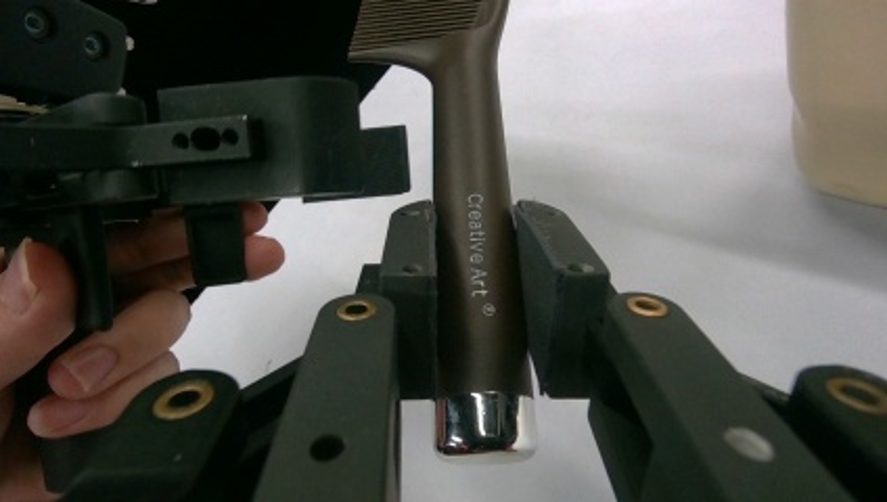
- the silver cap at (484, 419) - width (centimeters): 1.2
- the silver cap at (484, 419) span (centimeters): 1.8
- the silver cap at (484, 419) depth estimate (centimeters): 7.9
